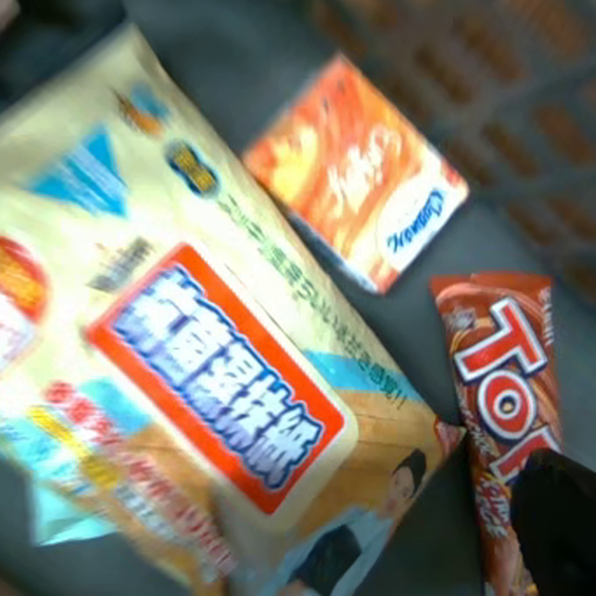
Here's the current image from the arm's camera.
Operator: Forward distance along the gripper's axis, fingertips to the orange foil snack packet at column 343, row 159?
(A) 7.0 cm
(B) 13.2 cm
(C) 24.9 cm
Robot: (B)
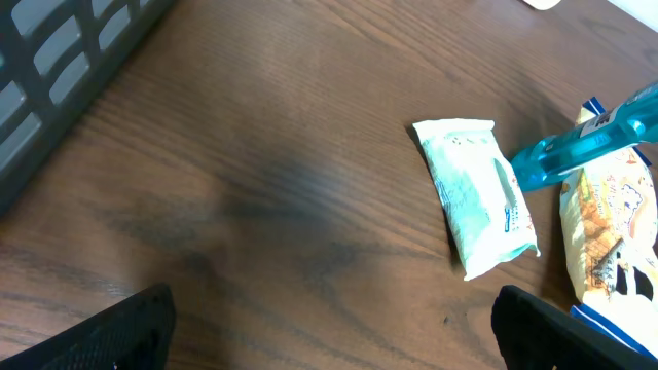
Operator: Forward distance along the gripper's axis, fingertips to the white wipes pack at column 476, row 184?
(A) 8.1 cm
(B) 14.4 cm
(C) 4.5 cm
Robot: (B)
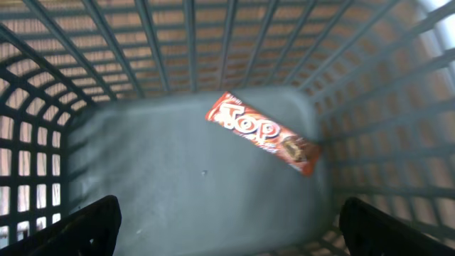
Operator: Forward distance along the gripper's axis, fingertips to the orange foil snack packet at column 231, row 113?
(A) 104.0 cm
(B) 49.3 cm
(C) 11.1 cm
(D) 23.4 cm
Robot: (D)
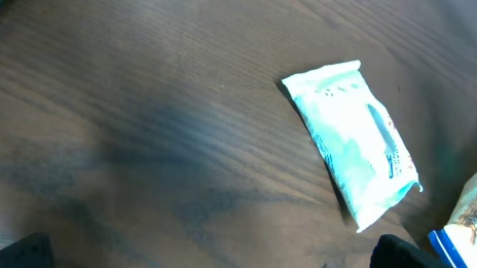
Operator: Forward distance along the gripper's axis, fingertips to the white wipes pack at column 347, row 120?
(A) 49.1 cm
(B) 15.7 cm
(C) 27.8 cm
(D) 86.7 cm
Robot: (B)
